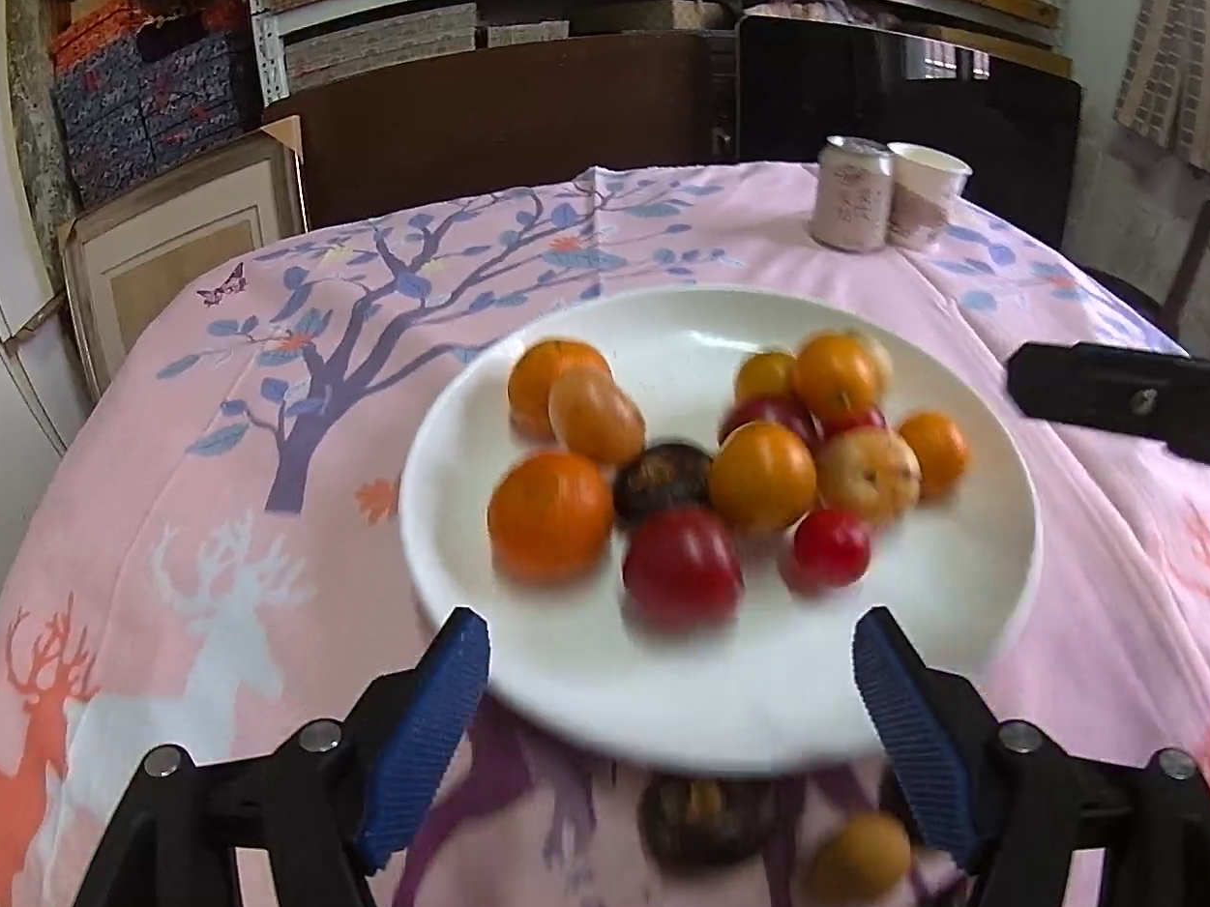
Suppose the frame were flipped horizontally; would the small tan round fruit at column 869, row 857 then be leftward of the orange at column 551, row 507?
yes
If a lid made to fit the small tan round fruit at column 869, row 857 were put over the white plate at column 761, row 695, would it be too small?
yes
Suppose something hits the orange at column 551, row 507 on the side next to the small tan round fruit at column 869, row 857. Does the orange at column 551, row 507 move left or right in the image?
left
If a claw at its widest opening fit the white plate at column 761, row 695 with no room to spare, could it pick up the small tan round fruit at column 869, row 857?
yes
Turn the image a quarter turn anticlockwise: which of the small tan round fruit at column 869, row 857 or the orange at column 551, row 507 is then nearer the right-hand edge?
the small tan round fruit
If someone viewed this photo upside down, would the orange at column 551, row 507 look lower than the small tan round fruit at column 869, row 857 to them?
yes
